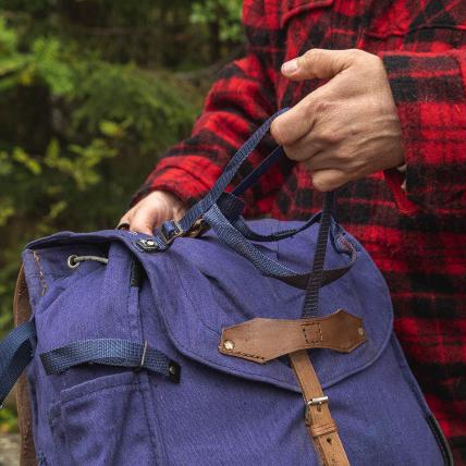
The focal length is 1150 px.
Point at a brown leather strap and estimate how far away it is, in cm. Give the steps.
Position in the image: (292, 336)
Edges: (219, 344), (364, 330)
Span in pixels = √((364 - 219)² + (344 - 330)²) = 146 px
Actual span ≈ 11.8 cm
Depth = focal length · actual span / span in pixels = 1150 · 11.8 / 146 = 92.9 cm
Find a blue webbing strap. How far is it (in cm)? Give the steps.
Position in the image: (268, 261)
Edges: (206, 221), (345, 272)
Span in pixels = √((345 - 206)² + (272 - 221)²) = 148 px
Actual span ≈ 12.4 cm
Depth = focal length · actual span / span in pixels = 1150 · 12.4 / 148 = 96.4 cm
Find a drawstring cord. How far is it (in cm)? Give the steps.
Position in the image: (85, 258)
Edges: (68, 260), (107, 258)
Span in pixels = √((107 - 68)² + (260 - 258)²) = 39 px
Actual span ≈ 3.4 cm
Depth = focal length · actual span / span in pixels = 1150 · 3.4 / 39 = 100.3 cm
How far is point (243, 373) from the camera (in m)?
0.906
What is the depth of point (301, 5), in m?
1.117
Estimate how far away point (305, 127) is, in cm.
92.6
